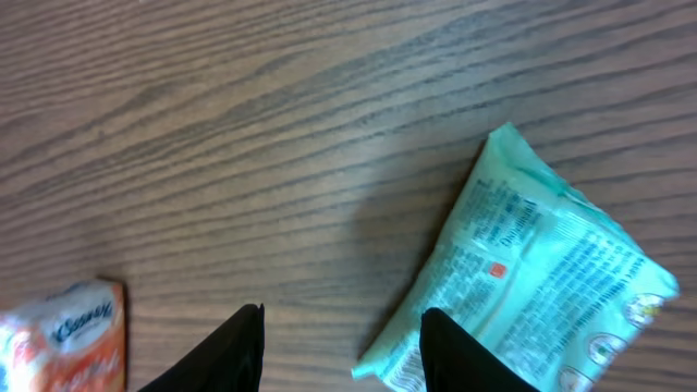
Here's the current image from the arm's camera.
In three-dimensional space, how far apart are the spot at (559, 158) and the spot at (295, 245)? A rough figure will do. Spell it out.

Twelve centimetres.

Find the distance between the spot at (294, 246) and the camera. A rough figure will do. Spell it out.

Eighteen centimetres.

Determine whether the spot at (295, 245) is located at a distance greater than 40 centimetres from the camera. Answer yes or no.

No.

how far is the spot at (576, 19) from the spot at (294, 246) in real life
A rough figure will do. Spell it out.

Fifteen centimetres.

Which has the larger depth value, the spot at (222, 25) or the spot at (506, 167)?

The spot at (222, 25).

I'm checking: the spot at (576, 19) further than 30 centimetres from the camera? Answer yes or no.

No.

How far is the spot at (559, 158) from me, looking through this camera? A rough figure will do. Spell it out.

Fourteen centimetres.

